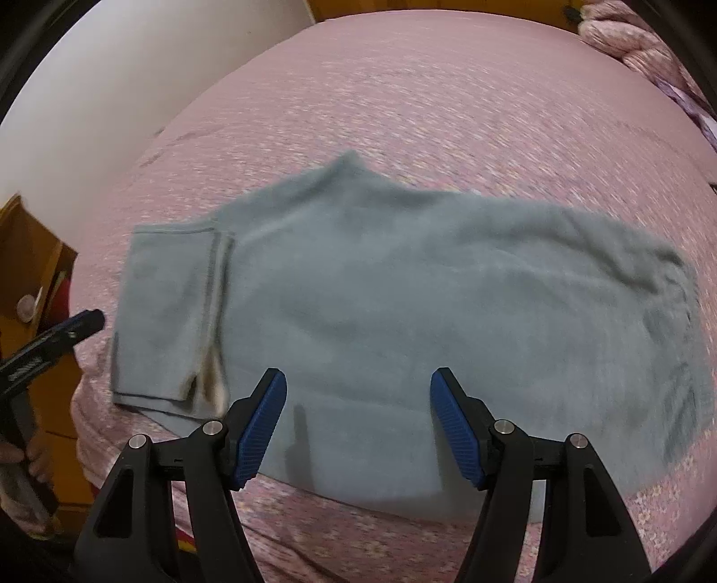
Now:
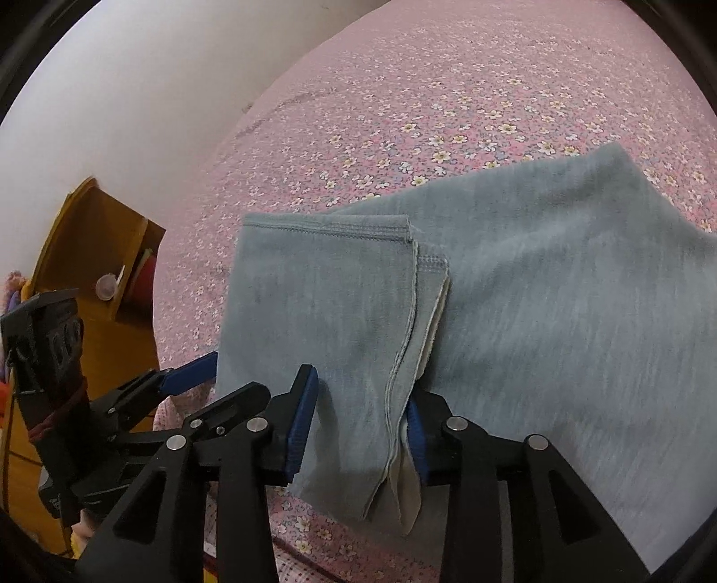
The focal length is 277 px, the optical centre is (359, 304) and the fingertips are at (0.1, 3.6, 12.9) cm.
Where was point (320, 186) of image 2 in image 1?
[182, 209]
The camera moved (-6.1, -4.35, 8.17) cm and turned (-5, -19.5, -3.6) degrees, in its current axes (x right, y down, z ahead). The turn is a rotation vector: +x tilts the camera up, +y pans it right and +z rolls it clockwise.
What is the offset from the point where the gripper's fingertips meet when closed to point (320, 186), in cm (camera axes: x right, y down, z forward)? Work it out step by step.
Same point in image 1: (182, 209)
Lens distortion: too large to triangulate
Depth by eye ≈ 18.2 cm
Right of the camera ≈ -2.8 cm
Down from the camera ≈ -8.3 cm
From the fingertips = (right, down, depth) - fingertips = (-2.8, -8.3, 18.2) - (0.1, 3.6, 12.9) = (-2.9, -11.9, 5.3) cm
Between the fingers? no
